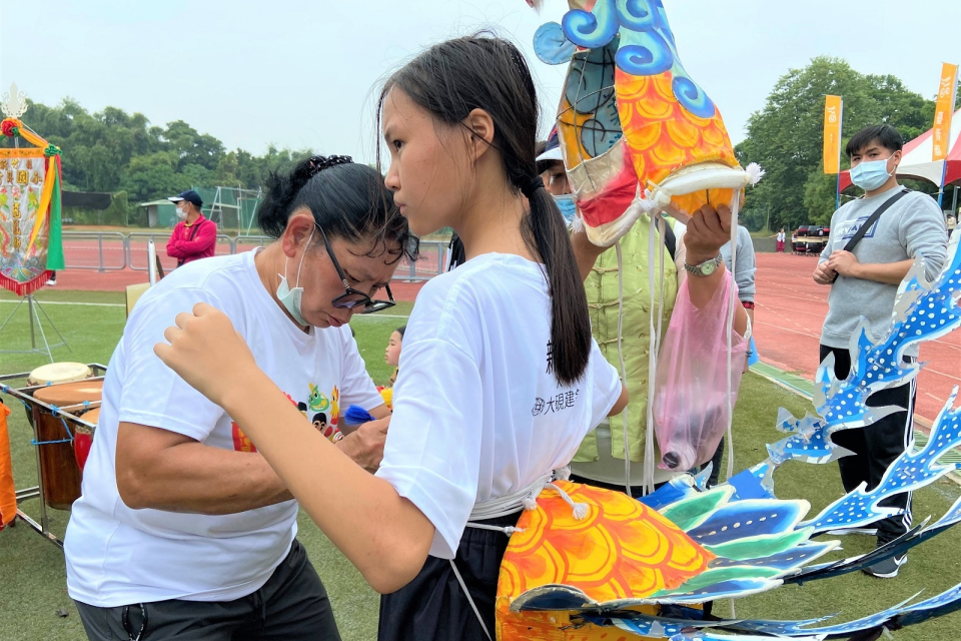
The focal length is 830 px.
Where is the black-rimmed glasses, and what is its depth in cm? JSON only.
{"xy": [352, 293], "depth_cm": 110.4}
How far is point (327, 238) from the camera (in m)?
1.085
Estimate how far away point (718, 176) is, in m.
0.829
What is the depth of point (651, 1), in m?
0.878
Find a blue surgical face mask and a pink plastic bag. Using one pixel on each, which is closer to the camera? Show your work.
Blue surgical face mask: pixel (295, 291), depth ≈ 109.1 cm
Pink plastic bag: pixel (696, 380), depth ≈ 132.8 cm
Comparison: 109.1 < 132.8
Closer to the camera: blue surgical face mask
